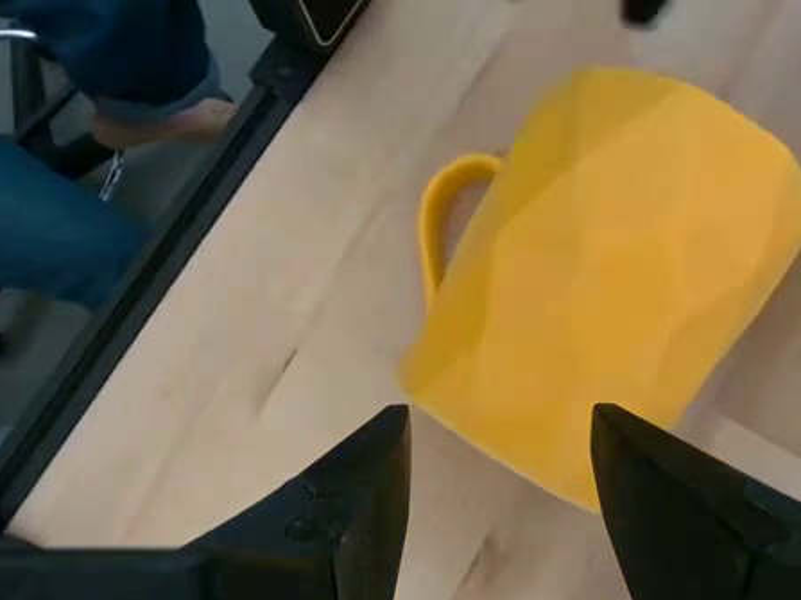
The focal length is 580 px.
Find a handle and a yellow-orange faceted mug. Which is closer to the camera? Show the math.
Handle: at (470, 169), depth ~ 21.8 cm
Yellow-orange faceted mug: at (642, 222), depth ~ 13.2 cm
Compare the depths: 13.2 < 21.8
Closer: yellow-orange faceted mug
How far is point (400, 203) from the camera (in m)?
0.226
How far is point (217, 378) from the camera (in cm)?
21.5
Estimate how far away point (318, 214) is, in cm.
22.6
